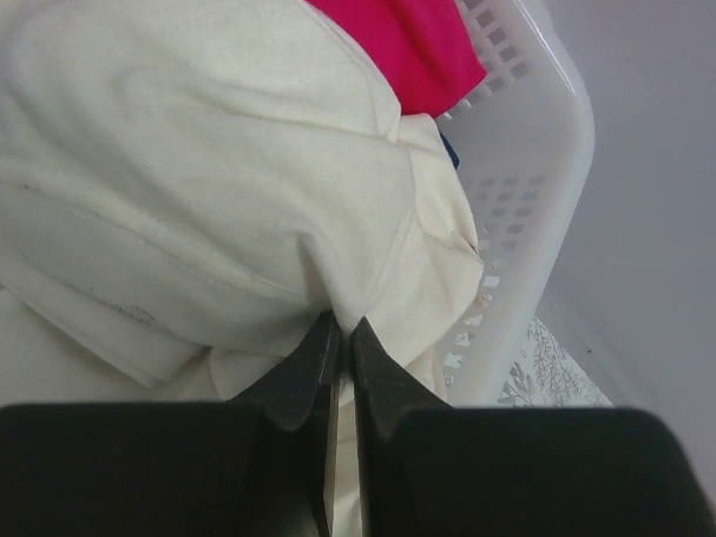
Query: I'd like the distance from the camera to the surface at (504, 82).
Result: 237 mm.
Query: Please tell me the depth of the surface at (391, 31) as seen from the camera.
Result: 184 mm.
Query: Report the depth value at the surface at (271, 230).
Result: 120 mm.
